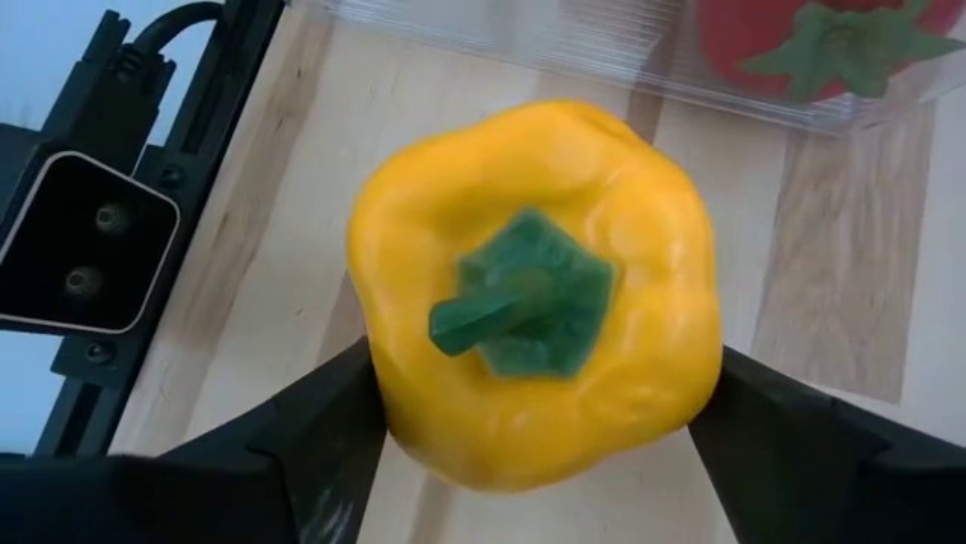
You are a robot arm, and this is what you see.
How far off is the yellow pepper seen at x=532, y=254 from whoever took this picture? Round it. 8 cm
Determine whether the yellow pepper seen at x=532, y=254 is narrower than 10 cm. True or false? True
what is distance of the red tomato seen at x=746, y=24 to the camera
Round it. 13 cm
